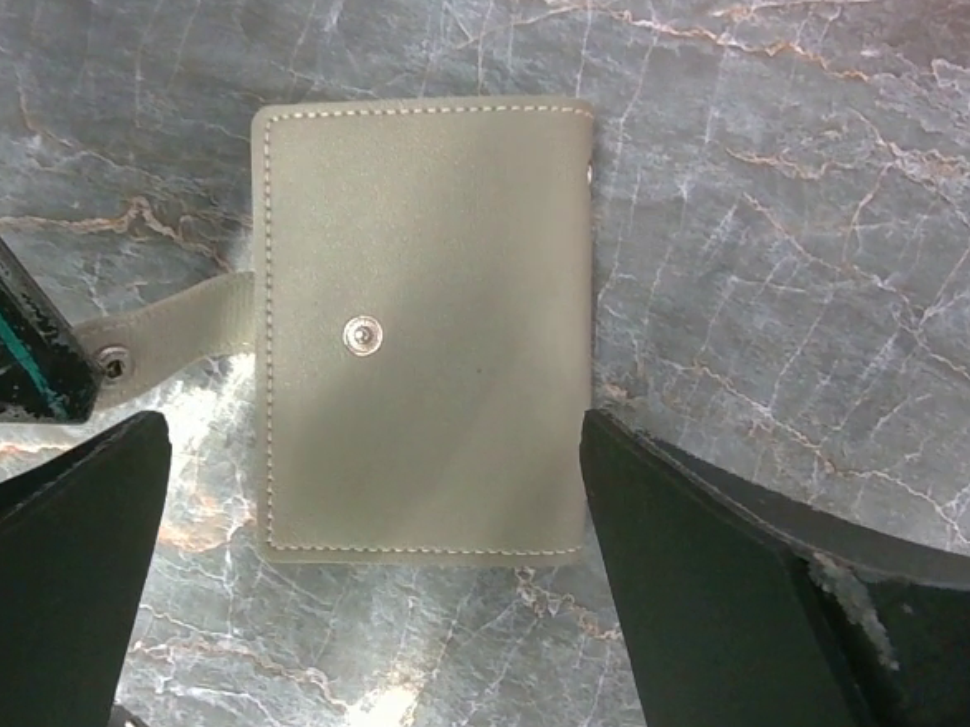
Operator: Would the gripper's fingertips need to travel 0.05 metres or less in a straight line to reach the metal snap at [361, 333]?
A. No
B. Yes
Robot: B. Yes
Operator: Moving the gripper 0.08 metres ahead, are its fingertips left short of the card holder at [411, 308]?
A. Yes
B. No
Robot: B. No
